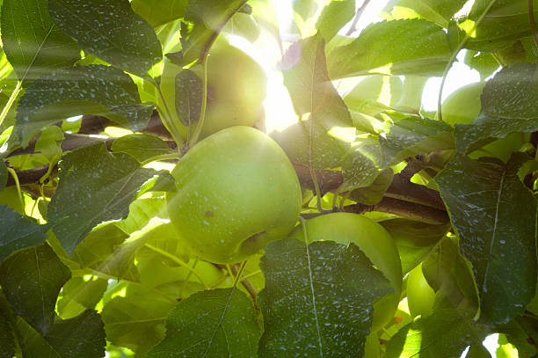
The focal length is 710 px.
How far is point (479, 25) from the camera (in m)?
0.45
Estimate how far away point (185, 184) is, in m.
0.38
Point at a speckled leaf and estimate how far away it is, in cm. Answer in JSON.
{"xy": [493, 230], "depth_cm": 35.9}
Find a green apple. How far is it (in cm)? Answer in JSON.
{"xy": [233, 194], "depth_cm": 36.5}
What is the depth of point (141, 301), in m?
0.50
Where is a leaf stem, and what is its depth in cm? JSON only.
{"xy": [203, 104], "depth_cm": 40.8}
